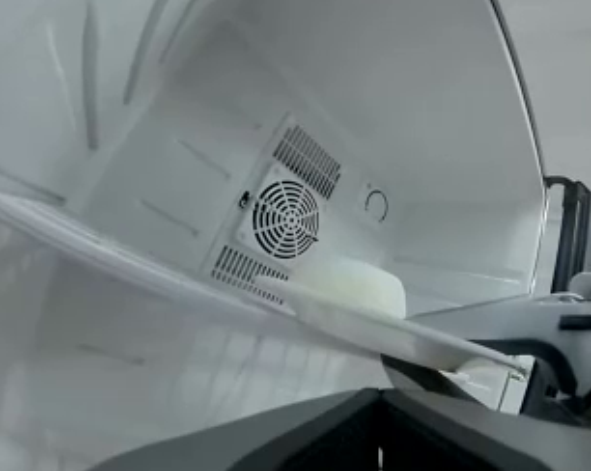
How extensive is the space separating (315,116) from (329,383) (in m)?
0.337

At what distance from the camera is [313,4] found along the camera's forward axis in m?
0.208

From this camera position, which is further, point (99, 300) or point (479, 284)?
point (479, 284)

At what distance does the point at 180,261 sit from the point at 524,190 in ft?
1.218

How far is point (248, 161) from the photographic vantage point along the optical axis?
11.28 inches

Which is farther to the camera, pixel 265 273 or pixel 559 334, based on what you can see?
pixel 265 273

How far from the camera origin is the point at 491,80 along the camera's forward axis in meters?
0.189

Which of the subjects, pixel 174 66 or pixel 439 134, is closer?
pixel 174 66

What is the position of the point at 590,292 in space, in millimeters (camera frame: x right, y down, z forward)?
(151, 29, 101)

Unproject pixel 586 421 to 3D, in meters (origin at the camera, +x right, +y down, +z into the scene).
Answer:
(0.116, 0.079, 0.069)

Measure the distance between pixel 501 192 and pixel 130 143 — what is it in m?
0.385

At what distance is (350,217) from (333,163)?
7.2 centimetres

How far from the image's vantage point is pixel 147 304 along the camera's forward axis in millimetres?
245

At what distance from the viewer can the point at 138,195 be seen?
23.3 centimetres

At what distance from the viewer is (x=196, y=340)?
269mm

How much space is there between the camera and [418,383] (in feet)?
0.393

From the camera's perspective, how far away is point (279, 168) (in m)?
0.305

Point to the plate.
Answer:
(356,282)
